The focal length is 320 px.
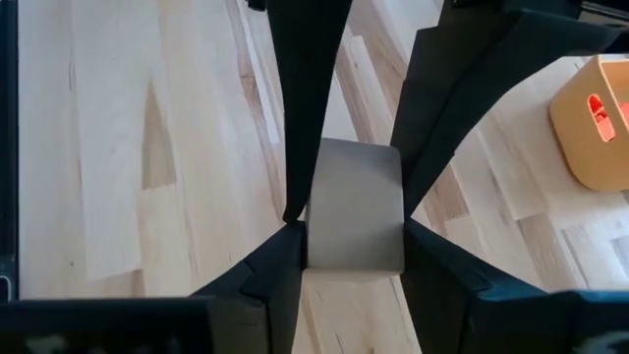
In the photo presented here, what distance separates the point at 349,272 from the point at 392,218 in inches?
0.91

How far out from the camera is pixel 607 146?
29.8 centimetres

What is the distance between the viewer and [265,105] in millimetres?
335

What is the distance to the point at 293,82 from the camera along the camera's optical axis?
9.1cm

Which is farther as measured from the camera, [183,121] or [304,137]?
[183,121]

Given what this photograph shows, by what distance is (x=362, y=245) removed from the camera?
103 mm

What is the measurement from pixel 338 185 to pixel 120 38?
35.7cm

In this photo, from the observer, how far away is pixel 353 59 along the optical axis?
0.365m

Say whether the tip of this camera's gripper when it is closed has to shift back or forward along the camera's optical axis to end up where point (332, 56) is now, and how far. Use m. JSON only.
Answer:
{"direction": "back", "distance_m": 0.023}

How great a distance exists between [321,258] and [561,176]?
0.361 m

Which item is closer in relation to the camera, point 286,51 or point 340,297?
point 286,51

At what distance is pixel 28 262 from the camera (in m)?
0.264

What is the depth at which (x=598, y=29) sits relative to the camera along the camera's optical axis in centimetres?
8.5

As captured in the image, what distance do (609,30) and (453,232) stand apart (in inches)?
9.88

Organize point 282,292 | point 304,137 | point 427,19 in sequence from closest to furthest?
point 282,292 → point 304,137 → point 427,19

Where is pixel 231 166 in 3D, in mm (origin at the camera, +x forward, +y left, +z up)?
(310, 86, 11)

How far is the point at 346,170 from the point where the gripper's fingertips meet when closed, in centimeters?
2.1

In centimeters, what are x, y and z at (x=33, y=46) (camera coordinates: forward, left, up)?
(32.9, 29.9, 13.7)

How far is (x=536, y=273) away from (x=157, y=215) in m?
0.364

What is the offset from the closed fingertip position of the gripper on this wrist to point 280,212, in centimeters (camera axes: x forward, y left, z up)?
(19.1, 4.7, -1.4)

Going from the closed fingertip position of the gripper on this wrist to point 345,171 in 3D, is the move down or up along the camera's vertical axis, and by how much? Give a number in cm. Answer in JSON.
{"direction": "up", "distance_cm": 2.1}

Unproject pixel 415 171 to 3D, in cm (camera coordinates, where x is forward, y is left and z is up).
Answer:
(11.0, -3.3, 0.2)

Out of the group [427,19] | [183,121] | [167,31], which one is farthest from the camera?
[427,19]

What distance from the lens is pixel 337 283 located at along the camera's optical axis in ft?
0.935

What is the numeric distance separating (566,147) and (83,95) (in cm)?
51.1

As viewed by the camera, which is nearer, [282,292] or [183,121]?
[282,292]

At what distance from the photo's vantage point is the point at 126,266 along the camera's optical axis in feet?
0.888
